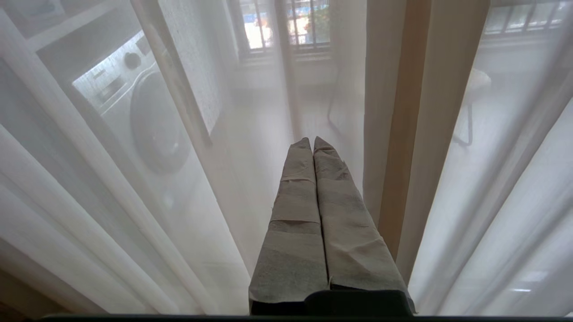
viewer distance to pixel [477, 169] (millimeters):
425
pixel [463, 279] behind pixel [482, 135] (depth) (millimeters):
262
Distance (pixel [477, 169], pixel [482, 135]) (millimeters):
63
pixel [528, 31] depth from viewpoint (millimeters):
295
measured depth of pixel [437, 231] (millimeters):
547
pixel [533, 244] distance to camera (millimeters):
572
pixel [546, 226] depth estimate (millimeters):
527
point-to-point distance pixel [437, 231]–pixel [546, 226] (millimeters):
192
